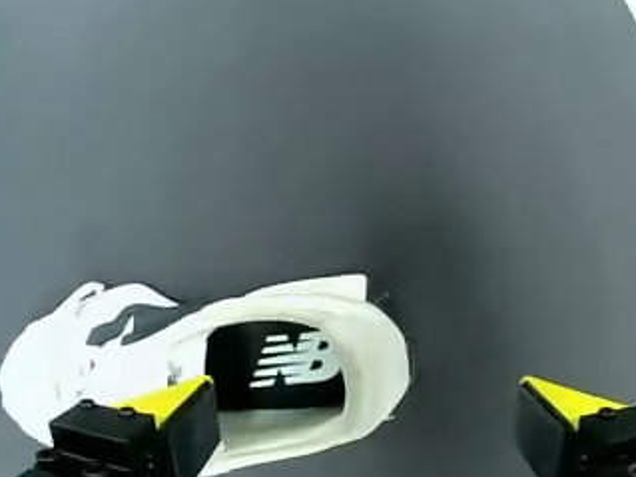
distance from the dark insole at (278, 372) to pixel (383, 42)? Use a full sentence.
In the real scene, the dark insole at (278, 372) and pixel (383, 42) are separated by 0.239 m, point to point.

So how far away from us is the dark insole at (278, 372) in this picture? Use a full sentence.
Relative to the camera, the dark insole at (278, 372) sits at a depth of 0.233 m.

closest to cam between pixel (611, 256) and pixel (339, 18)? Use a full sentence.
For pixel (611, 256) versus pixel (339, 18), closer to the camera is pixel (611, 256).

I want to know how far pixel (182, 398) is from pixel (272, 252). Tell me briefly.
Straight-line distance, pixel (182, 398) to pixel (272, 252): 0.184 m.

whether pixel (383, 42) is farther from the viewer than pixel (182, 398)
Yes.

